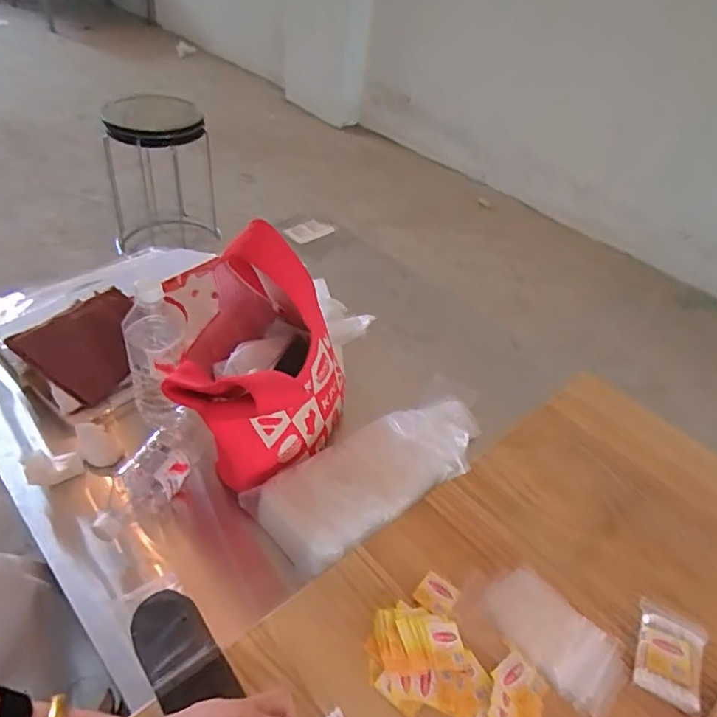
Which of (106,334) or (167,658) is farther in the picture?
(106,334)

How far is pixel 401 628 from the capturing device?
1.721 ft

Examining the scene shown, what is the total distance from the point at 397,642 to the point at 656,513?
0.356m

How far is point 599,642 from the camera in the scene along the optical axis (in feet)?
1.770

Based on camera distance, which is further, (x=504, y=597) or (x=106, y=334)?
(x=106, y=334)

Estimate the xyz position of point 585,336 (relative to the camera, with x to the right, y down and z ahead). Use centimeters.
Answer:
(69.6, -6.7, 168.1)

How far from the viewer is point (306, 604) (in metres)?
0.557

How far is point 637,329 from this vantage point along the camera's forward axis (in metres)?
1.758

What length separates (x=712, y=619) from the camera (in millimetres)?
575

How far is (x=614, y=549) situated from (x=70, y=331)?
763 mm

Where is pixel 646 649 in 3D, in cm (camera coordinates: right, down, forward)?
(28.5, 28.8, 54.2)

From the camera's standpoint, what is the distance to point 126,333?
0.684m

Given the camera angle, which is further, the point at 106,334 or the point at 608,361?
the point at 608,361

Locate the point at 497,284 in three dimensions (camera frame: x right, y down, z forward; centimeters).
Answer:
(44.4, -23.8, 175.0)

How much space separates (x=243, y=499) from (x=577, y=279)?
1551 millimetres

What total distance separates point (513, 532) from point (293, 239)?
0.752m

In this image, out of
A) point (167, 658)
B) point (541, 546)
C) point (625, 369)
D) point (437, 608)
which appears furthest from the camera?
point (625, 369)

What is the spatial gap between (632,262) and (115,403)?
5.934 feet

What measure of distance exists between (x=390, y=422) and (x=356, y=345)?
25.5cm

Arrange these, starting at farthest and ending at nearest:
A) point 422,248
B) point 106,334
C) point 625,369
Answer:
point 422,248 > point 625,369 > point 106,334

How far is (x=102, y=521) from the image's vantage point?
1.946 feet

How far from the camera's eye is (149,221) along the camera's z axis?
2337 mm

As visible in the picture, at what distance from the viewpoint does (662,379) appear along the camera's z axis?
5.467 ft
